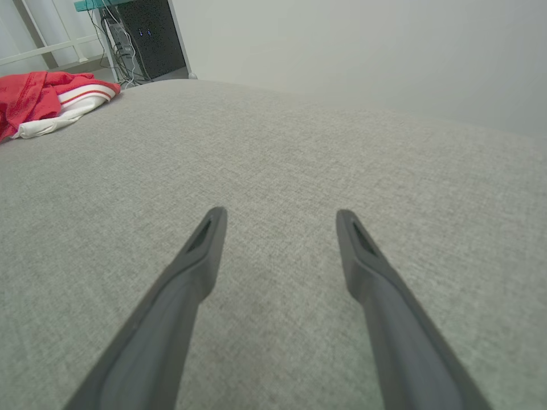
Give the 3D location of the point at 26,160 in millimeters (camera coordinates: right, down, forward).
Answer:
(-222, -40, 251)

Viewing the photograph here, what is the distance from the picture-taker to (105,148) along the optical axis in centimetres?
24.3

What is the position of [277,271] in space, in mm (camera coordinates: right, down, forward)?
(2, 28, 118)

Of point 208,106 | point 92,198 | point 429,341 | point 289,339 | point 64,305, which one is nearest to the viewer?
point 429,341

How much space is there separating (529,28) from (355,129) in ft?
1.17

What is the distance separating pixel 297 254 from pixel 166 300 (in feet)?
0.21

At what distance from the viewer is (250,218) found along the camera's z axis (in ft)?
0.48

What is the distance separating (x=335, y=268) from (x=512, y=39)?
18.75 inches

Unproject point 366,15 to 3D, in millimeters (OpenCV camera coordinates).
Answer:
(165, -340, 480)

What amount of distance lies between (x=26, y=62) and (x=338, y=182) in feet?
9.62

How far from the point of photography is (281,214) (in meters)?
0.14

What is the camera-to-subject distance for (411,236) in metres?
0.12

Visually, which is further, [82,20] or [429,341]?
[82,20]

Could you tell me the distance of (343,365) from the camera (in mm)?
86

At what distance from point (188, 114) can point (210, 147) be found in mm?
98

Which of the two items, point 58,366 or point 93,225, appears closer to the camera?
point 58,366

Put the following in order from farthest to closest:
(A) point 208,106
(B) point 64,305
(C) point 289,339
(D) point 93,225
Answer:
(A) point 208,106
(D) point 93,225
(B) point 64,305
(C) point 289,339

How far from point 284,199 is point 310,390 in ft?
0.31

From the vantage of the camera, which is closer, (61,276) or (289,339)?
(289,339)

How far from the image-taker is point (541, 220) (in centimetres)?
12.1

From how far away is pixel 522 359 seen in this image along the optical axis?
0.08 metres

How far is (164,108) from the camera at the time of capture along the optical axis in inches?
12.55

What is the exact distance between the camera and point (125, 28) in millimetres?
1577
